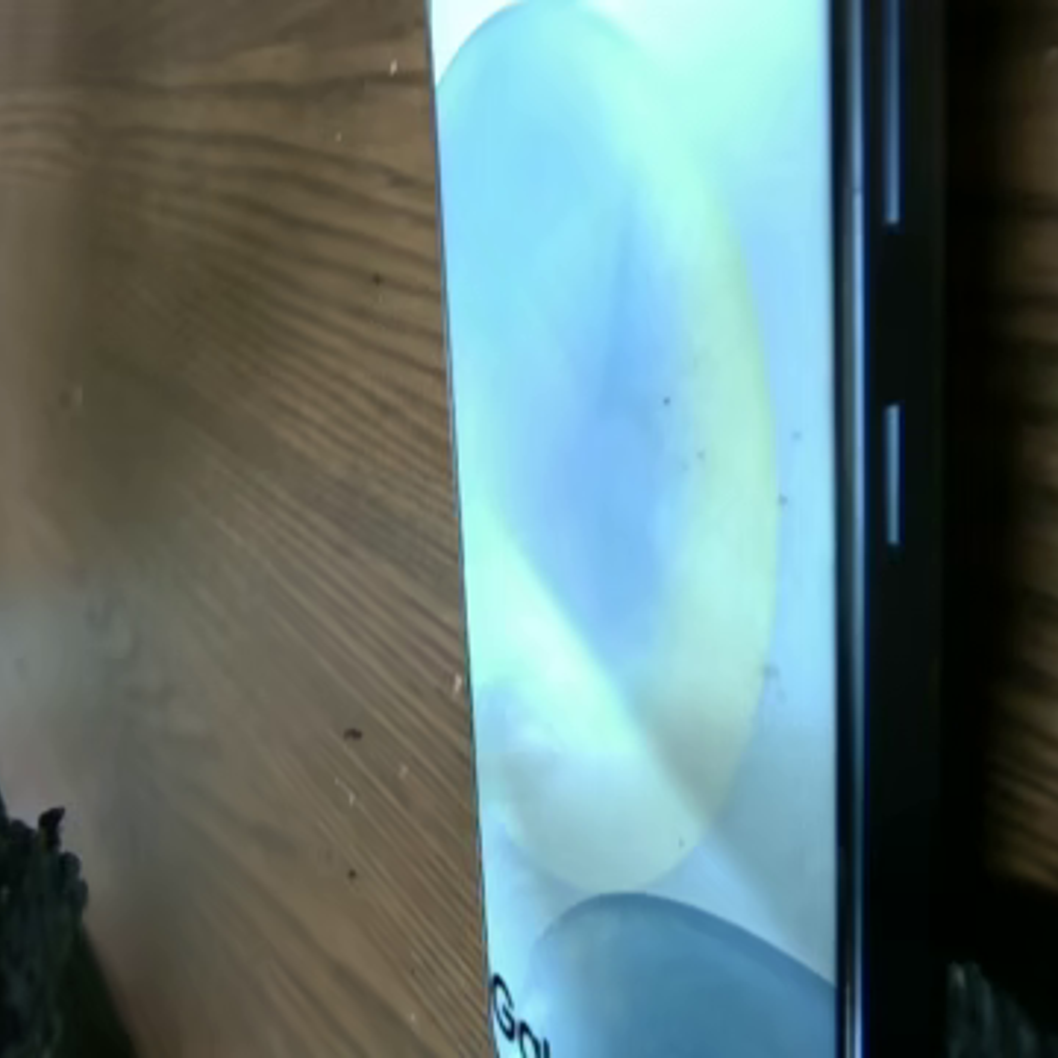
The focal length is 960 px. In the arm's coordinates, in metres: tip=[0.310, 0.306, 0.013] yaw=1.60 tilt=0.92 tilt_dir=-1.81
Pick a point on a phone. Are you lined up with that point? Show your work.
Phone: at (689, 142)
Where the gripper would land if lowered straight down: (616, 801)
Error right in the picture ≈ 0.007 m
Error up in the picture ≈ 0.070 m
Picture right, in the arm's axes = (cos(yaw), sin(yaw)) = (cos(1.60), sin(1.60)) = (-0.029, 1.000)
Picture up, in the arm's axes = (-sin(yaw), cos(yaw)) = (-1.000, -0.029)
Move = error right × picture right + error up × picture up = 0.007 × (-0.029, 1.000) + 0.070 × (-1.000, -0.029) = (-0.070, 0.005) m
New position = tip + move = (0.310, 0.306) + (-0.070, 0.005) = (0.240, 0.311) m
Length of the move = √((-0.070)² + 0.005²) = 0.070 m
Lined up (within 0.02 m)? 0.070 ≥ 0.02, so no
